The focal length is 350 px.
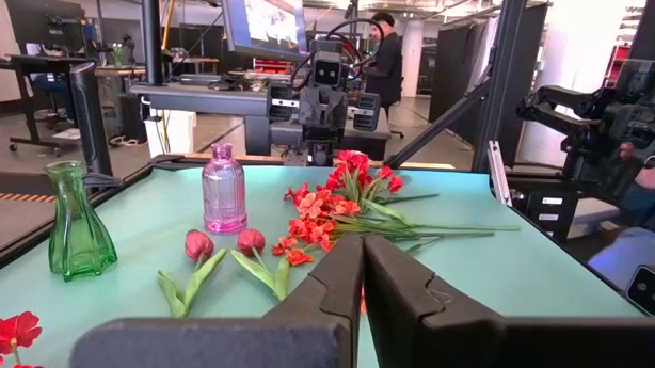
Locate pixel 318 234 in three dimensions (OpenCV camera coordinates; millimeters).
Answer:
(-13, 71, 487)

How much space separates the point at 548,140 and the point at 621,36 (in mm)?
1213

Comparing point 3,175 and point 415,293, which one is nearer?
point 415,293

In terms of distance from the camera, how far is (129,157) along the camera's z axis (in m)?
3.50

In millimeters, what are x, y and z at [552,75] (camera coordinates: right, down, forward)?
(2724, -1320, 4135)

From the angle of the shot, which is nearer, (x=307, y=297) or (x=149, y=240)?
(x=307, y=297)

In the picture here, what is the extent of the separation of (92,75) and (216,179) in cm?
229.4

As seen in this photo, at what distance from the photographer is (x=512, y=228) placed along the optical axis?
57.3 cm

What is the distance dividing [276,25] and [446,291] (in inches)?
52.84

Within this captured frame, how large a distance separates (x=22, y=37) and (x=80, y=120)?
2226mm

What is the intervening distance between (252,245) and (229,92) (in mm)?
731

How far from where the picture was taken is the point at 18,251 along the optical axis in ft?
1.41

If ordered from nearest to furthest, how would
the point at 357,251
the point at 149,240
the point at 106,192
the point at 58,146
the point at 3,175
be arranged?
1. the point at 357,251
2. the point at 149,240
3. the point at 106,192
4. the point at 3,175
5. the point at 58,146

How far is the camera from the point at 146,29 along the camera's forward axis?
41.35 inches

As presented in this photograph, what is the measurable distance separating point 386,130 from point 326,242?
641 millimetres

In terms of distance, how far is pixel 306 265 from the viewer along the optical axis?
17.60 inches

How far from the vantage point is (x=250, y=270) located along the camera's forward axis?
401mm

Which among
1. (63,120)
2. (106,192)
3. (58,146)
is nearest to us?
(106,192)

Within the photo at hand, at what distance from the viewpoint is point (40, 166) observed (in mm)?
3385

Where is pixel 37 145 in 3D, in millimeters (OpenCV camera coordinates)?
(-3370, -446, 4006)

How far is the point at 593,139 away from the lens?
0.77 metres

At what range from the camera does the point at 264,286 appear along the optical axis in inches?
15.74

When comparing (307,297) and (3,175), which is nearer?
(307,297)
